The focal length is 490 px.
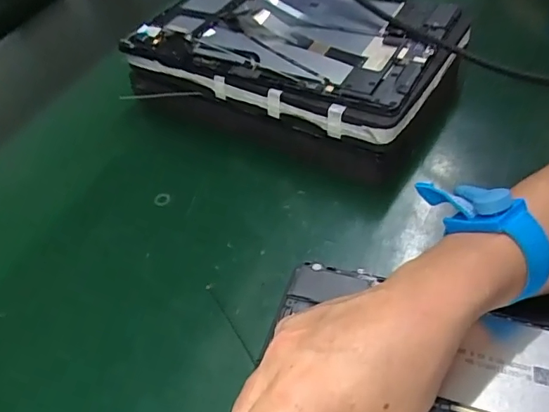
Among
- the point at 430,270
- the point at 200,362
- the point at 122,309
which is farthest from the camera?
the point at 122,309

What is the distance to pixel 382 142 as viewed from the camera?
1.023ft

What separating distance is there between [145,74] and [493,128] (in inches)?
11.17

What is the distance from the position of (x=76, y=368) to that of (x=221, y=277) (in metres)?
0.095

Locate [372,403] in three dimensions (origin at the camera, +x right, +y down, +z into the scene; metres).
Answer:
(0.034, 0.070, 0.171)

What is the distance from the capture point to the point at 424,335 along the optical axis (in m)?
0.178

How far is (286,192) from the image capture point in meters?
0.398

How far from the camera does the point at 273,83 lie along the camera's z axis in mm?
341

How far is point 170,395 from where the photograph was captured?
0.841ft

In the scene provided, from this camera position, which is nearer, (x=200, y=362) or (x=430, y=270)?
(x=430, y=270)

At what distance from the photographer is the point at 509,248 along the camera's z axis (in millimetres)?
209

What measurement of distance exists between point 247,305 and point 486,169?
20.9 centimetres

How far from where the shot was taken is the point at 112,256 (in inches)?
12.70

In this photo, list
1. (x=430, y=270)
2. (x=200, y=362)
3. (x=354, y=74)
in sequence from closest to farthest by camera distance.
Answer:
(x=430, y=270) → (x=200, y=362) → (x=354, y=74)

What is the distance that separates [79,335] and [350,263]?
0.549 feet

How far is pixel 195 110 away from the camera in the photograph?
0.402 m

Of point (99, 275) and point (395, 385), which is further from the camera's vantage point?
point (99, 275)

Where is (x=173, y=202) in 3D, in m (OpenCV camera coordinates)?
(-0.073, -0.002, 0.352)

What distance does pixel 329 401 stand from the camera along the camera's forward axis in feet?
0.552

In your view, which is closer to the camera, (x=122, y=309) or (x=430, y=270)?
(x=430, y=270)

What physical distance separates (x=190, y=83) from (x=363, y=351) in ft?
0.905

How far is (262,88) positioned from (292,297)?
160mm

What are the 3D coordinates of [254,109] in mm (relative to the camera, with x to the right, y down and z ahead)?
(-15, -72, 362)
